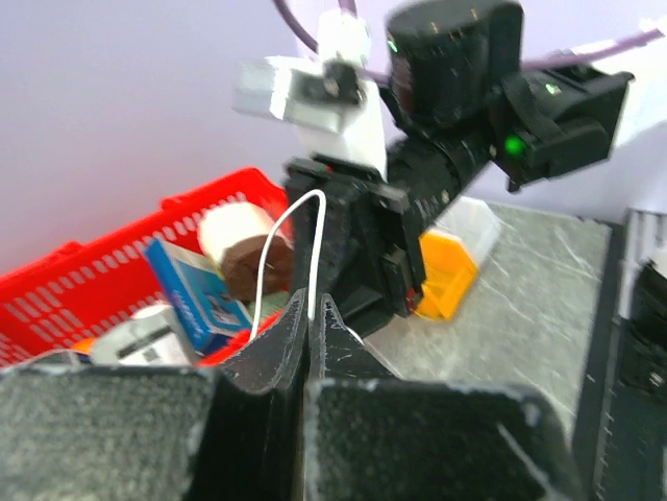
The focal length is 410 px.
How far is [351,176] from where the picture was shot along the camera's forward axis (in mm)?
209

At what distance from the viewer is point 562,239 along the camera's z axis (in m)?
0.763

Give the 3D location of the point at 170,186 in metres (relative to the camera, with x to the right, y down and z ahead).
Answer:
(-0.300, -0.124, 0.755)

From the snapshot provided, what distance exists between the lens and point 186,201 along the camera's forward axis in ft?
2.058

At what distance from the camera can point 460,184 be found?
26.2 cm

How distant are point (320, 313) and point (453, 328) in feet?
1.935

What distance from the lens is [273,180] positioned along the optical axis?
3.248ft

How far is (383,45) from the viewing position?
31.90 inches

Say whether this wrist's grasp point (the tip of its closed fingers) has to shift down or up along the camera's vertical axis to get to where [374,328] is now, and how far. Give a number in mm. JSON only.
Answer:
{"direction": "down", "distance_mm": 29}

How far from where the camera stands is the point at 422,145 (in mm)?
254

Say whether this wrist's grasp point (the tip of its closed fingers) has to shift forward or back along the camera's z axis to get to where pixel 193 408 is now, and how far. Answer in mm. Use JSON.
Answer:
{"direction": "back", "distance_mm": 116}

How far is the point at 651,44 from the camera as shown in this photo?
27.1 cm

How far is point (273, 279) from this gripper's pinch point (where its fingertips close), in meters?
0.462

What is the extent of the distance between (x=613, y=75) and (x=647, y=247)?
601mm

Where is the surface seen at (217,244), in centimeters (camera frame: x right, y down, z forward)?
(-16.2, -1.2, 57.6)

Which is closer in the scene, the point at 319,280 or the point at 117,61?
the point at 319,280

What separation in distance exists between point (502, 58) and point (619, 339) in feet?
1.805

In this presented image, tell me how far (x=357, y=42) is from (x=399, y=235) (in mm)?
99

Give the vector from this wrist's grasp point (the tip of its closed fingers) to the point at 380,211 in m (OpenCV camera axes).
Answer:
(0.032, -0.040, 0.069)

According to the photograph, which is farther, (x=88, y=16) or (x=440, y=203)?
(x=88, y=16)

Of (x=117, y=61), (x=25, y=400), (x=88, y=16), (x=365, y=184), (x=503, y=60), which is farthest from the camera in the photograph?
(x=117, y=61)

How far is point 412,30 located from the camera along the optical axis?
0.690ft

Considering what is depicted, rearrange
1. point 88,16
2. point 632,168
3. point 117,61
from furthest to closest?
point 632,168
point 117,61
point 88,16

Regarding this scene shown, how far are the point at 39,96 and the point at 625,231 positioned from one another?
982mm

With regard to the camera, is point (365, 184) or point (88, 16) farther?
point (88, 16)

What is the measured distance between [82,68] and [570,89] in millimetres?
619

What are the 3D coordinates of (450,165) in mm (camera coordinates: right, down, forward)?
(75, -55, 256)
